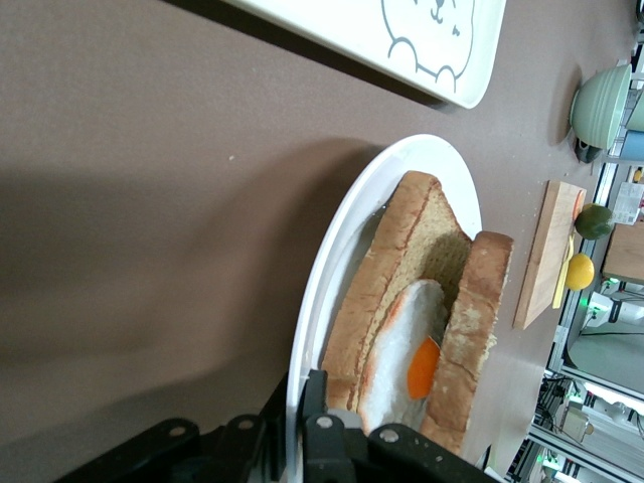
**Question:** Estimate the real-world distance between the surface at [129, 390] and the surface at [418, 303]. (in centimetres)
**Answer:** 13.0

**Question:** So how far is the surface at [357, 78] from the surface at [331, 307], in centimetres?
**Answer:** 10.8

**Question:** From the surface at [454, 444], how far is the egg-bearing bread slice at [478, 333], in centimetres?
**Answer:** 4.7

